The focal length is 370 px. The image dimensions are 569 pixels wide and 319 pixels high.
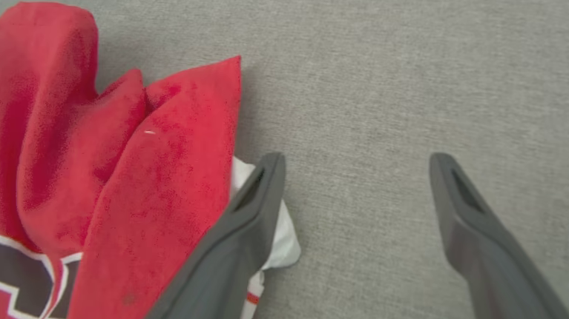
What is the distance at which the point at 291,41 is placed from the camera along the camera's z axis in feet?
0.81

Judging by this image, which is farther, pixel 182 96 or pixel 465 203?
pixel 182 96

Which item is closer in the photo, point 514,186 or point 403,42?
point 514,186

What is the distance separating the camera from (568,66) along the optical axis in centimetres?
18.1

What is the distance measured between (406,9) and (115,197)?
0.20m

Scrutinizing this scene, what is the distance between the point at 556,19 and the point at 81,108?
11.38 inches

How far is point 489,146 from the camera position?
0.18 metres

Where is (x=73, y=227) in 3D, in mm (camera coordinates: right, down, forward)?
(-89, 29, 172)

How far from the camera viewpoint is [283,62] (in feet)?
0.79

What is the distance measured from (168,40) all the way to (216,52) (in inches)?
1.77

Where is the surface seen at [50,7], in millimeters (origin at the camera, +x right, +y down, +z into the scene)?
(-141, -93, 240)

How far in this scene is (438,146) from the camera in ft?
0.61

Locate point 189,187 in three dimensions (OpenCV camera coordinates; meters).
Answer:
(-0.042, 0.012, 0.174)

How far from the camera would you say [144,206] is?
0.17 metres

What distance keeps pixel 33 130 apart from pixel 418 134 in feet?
0.63

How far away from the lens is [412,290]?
16.2 cm

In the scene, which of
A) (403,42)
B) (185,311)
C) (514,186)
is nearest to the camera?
(185,311)

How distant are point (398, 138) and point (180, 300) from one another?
152 mm

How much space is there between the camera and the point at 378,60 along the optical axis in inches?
8.65

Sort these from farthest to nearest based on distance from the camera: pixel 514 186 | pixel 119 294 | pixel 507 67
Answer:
pixel 507 67 → pixel 514 186 → pixel 119 294

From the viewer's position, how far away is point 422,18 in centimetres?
22.5

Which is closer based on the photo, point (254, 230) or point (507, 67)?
point (254, 230)

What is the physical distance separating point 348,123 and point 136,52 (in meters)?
0.17
